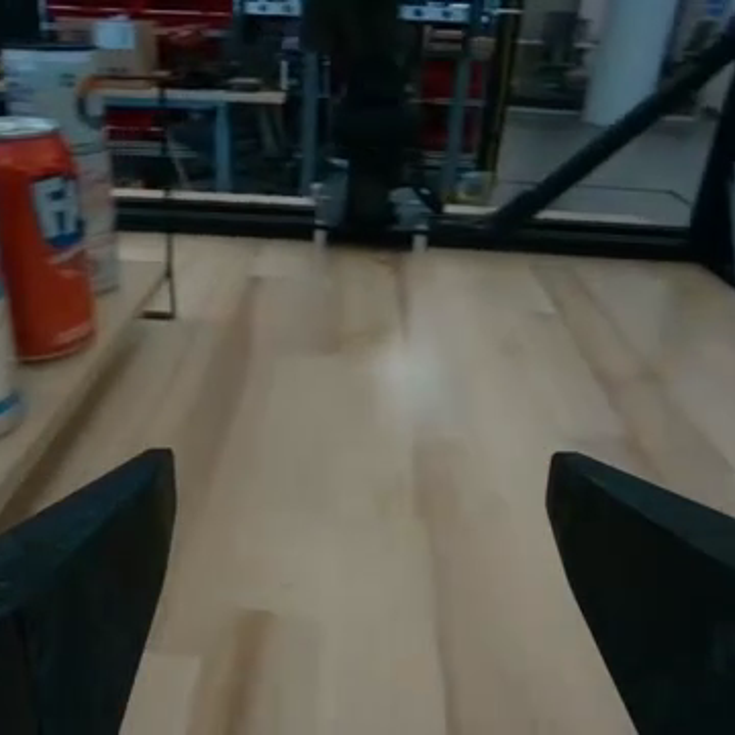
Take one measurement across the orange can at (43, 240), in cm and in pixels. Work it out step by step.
Real size ≈ 12.4 cm
Edge pixels: (20, 116), (64, 353)
Apparent size = √((64 − 20)² + (353 − 116)²) = 241 px
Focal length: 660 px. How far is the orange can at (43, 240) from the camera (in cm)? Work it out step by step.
Distance = focal length × real size ÷ apparent size = 660 × 12.4 ÷ 241 = 34.0 cm
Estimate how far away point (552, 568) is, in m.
0.309
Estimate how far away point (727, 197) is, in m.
0.683
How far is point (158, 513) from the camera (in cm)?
9.3
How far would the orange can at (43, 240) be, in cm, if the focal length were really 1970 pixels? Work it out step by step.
Distance = focal length × real size ÷ apparent size = 1970 × 12.4 ÷ 241 = 101.4 cm
